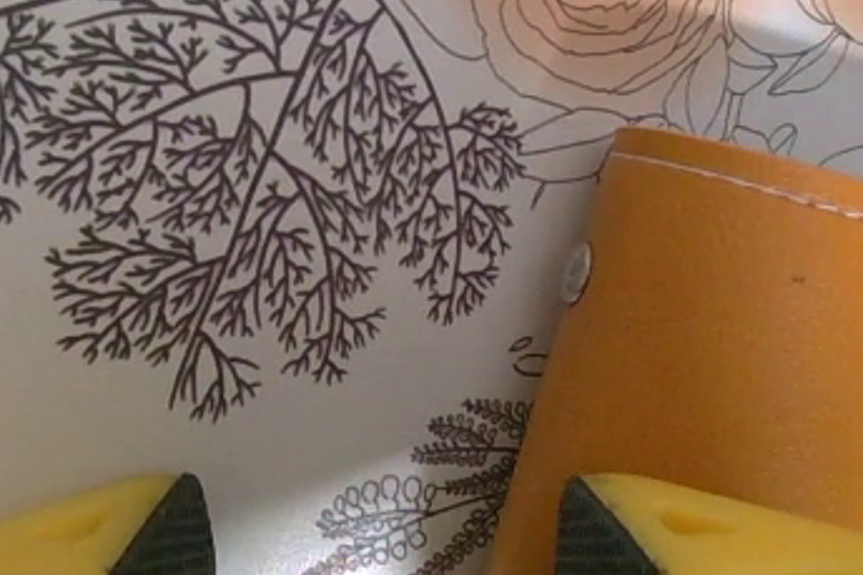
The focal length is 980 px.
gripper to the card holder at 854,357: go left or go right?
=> right
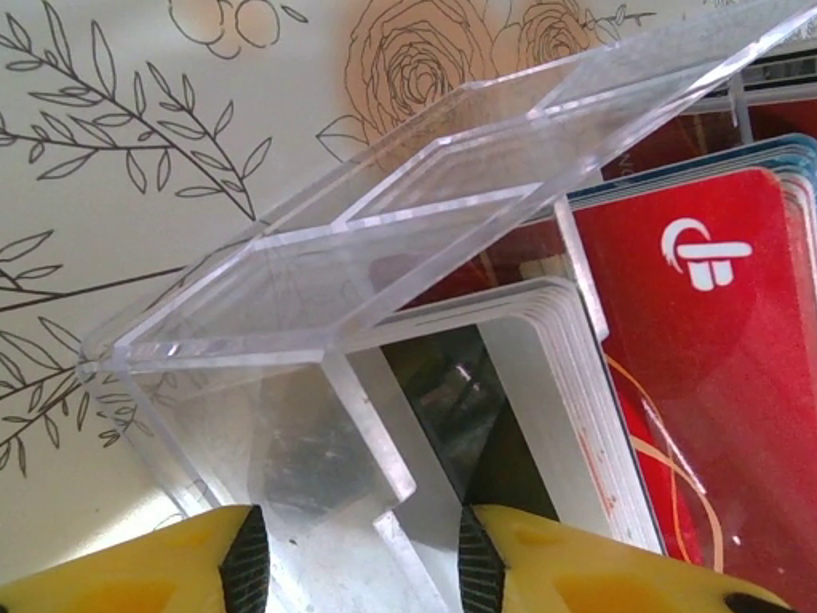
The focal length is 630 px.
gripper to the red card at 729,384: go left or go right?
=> right
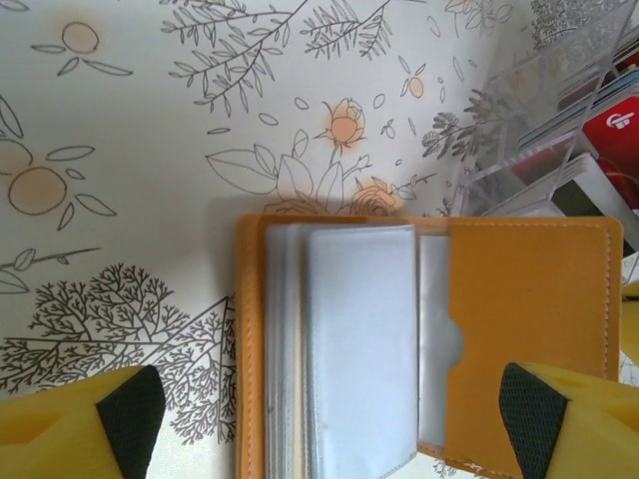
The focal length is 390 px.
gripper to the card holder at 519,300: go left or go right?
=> right
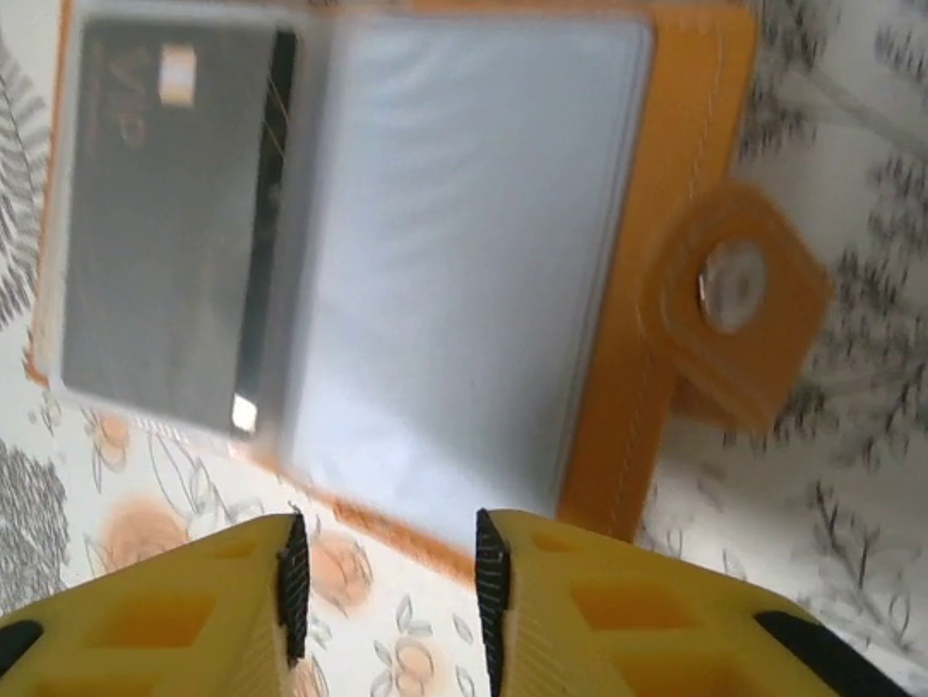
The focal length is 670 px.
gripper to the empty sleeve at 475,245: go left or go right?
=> right
